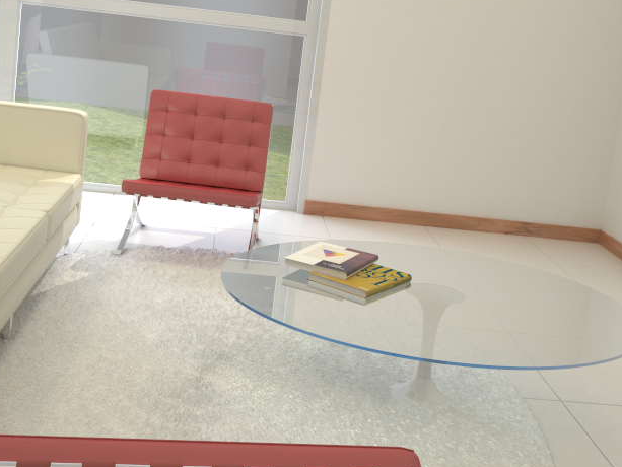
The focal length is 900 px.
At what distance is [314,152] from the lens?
5.96 m

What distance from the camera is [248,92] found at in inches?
232

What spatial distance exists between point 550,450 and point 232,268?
1267 millimetres

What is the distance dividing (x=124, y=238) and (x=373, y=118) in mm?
1973

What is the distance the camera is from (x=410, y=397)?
338 cm

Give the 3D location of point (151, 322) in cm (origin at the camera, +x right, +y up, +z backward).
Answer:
(-66, -36, -381)

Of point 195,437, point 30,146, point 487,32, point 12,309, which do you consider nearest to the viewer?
point 195,437

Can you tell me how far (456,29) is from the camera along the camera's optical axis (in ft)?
19.1

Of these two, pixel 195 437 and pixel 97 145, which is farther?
pixel 97 145

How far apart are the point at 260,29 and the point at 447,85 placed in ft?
4.27

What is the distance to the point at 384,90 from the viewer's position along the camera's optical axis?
5.89m

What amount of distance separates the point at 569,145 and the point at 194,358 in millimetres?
3554

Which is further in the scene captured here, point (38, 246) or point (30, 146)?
point (30, 146)

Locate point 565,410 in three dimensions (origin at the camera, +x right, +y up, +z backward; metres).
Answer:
(0.96, -0.66, -3.48)

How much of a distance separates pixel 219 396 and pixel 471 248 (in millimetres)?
2852

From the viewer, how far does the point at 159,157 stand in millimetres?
5021

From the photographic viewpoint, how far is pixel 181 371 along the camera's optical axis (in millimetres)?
3389

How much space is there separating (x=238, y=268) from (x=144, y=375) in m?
0.50

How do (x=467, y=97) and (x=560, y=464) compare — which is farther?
(x=467, y=97)

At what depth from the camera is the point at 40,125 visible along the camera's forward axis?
4.35m

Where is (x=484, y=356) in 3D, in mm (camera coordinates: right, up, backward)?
(526, -369, -2781)

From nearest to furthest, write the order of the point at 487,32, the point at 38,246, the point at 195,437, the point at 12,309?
1. the point at 195,437
2. the point at 12,309
3. the point at 38,246
4. the point at 487,32

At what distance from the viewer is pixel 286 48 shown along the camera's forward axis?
5.84 meters
